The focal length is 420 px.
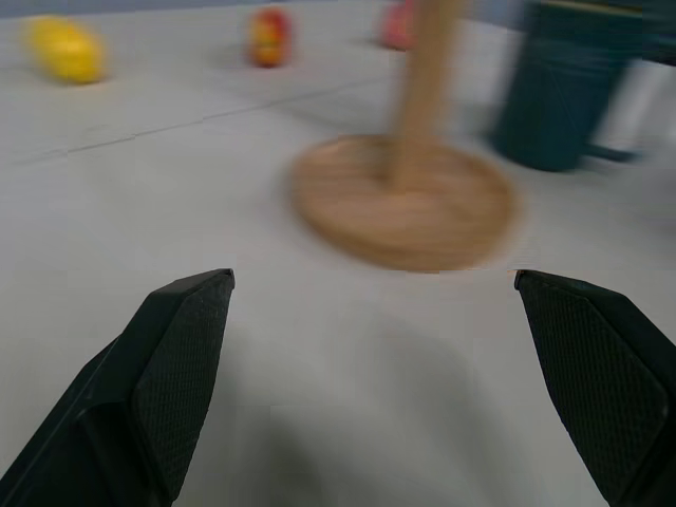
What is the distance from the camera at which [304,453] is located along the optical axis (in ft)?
0.383

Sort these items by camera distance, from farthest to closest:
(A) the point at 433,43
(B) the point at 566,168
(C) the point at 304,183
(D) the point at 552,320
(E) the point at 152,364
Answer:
1. (B) the point at 566,168
2. (C) the point at 304,183
3. (A) the point at 433,43
4. (D) the point at 552,320
5. (E) the point at 152,364

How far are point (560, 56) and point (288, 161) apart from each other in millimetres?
173

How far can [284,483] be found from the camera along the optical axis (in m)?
0.109

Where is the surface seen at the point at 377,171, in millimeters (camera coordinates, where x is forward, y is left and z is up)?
(235, -22, 47)

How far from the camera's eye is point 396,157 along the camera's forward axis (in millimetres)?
209

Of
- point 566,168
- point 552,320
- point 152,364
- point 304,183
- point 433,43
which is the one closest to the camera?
point 152,364

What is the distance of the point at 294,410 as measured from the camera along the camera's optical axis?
125 mm

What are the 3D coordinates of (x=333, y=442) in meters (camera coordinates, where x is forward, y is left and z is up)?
(0.121, 0.001, -0.054)

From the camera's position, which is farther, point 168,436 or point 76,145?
point 76,145

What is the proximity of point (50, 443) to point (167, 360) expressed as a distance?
0.018m

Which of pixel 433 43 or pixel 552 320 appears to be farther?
pixel 433 43

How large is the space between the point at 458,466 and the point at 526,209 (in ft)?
0.557

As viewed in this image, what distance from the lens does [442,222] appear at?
205mm

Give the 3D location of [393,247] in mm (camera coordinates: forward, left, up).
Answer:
(188, -25, 3)

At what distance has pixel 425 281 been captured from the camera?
0.601 ft

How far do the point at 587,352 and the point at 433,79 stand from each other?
147 mm

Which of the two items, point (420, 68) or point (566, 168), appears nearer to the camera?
point (420, 68)

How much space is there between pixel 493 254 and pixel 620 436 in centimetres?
14.6

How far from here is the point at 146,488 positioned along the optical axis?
0.064 meters

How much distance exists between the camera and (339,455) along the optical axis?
118 millimetres

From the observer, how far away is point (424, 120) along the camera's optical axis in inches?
7.77

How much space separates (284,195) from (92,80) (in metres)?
0.227
